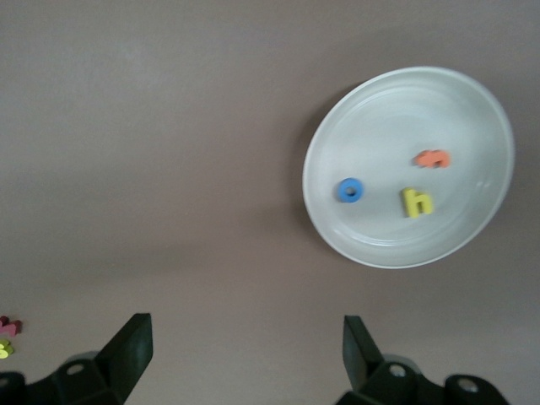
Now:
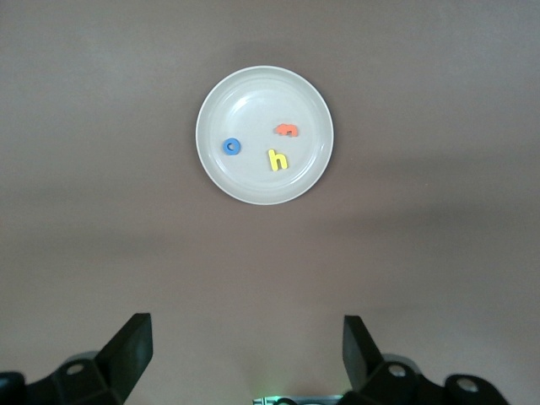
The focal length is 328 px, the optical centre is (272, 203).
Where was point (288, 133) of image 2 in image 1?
[436, 164]
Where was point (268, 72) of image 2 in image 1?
[415, 78]
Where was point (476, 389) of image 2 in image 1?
on the gripper
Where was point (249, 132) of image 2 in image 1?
[376, 166]
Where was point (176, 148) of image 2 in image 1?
[267, 196]
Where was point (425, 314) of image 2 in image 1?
out of view
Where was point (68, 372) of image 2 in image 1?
on the gripper
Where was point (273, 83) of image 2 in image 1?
[419, 92]
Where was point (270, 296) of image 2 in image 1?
hidden
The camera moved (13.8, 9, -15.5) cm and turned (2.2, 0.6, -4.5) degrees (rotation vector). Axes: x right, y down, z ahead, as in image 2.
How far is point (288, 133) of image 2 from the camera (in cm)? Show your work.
Same point in image 1: (436, 164)
Lens distortion: small
Without the rotation = (436, 164) rotated by (-2.2, -0.6, 4.5) degrees = (433, 190)
Parallax in x = 433 − 288 = 145 px
Pixels from centre = 433 − 272 = 161 px
Depth = (focal length × move right − pixels from centre × move ahead) ÷ parallax = (328 × 13.8 − 161 × (-15.5)) ÷ 145 = (4526.4 − (-2495.5)) ÷ 145 = 7021.9 ÷ 145 = 48.4 cm
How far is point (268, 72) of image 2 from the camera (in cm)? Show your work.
Same point in image 1: (415, 78)
Lens distortion: small
Without the rotation = (415, 78) rotated by (-2.2, -0.6, 4.5) degrees = (418, 104)
Parallax in x = 418 − 268 = 150 px
Pixels from centre = 418 − 272 = 146 px
Depth = (focal length × move right − pixels from centre × move ahead) ÷ parallax = (328 × 13.8 − 146 × (-15.5)) ÷ 150 = (4526.4 − (-2263)) ÷ 150 = 6789.4 ÷ 150 = 45.3 cm
